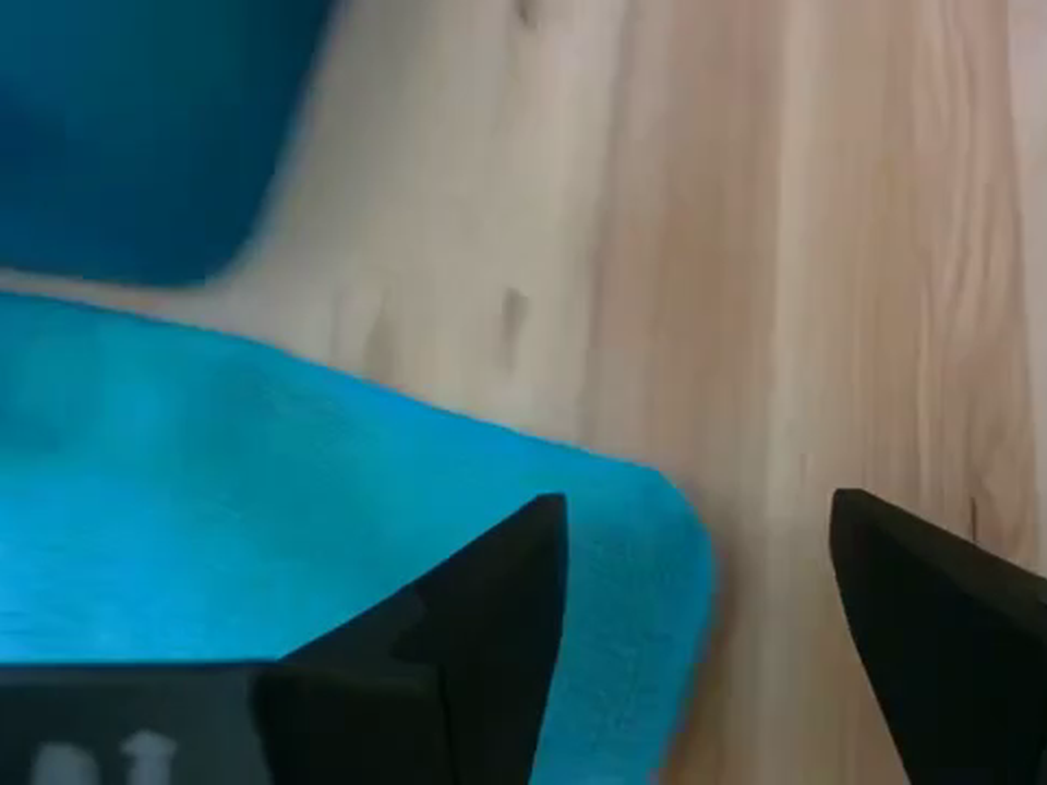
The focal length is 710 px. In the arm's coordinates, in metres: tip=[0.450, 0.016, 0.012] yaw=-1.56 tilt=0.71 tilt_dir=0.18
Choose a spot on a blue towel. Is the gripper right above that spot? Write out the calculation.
Blue towel: at (195, 493)
Going straight down, the gripper lands at: (699, 533)
Error right in the image ~ -0.092 m
Error up in the image ~ 0.009 m
Image right, in the arm's axes = (cos(yaw), sin(yaw)) = (cos(-1.56), sin(-1.56)) = (0.011, -1.000)
Image up, in the arm's axes = (-sin(yaw), cos(yaw)) = (1.000, 0.011)
Move = error right * image right + error up * image up = -0.092 * (0.011, -1.000) + 0.009 * (1.000, 0.011) = (0.008, 0.092) m
Target = tip + move = (0.450, 0.016) + (0.008, 0.092) = (0.458, 0.108) m
Length of the move = sqrt(0.008**2 + 0.092**2) = 0.092 m
Lined up (within 0.02 m)? 0.092 >= 0.02, so no
